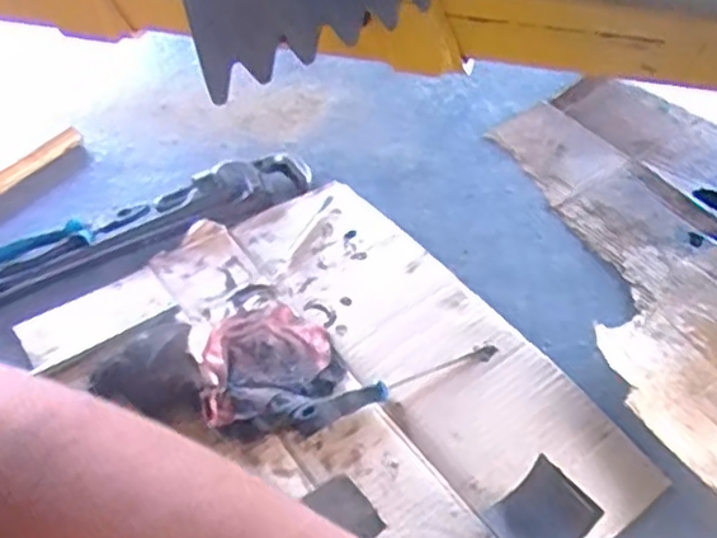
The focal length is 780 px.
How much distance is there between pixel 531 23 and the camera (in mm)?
578

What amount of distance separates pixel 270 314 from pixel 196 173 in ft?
0.894

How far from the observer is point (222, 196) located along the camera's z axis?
39.84 inches

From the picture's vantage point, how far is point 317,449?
2.493 feet

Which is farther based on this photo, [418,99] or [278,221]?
[418,99]

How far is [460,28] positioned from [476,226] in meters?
0.465

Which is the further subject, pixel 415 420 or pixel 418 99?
pixel 418 99

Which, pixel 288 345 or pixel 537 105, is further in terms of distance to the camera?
pixel 537 105

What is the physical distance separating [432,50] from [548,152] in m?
0.556

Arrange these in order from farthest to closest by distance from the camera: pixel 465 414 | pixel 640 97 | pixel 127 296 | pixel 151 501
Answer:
pixel 640 97, pixel 127 296, pixel 465 414, pixel 151 501

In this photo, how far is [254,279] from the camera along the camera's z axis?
36.72 inches

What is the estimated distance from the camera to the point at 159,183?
103.9cm

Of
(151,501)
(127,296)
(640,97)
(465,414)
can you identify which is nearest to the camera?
(151,501)

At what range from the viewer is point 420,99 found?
1.183m

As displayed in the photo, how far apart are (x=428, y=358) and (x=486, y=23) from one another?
1.213 ft

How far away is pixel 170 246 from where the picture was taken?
0.971 meters

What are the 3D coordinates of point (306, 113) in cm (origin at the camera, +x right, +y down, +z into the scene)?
(-7.8, -23.2, 116.4)

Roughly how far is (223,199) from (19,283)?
0.873ft

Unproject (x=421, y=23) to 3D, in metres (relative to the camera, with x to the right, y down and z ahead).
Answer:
(0.046, -0.178, 0.565)

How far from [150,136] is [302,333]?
49.3cm

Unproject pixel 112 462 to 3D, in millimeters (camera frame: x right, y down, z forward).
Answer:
(-70, 55, 223)

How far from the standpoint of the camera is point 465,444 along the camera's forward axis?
2.477ft

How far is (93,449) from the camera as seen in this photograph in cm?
22.5
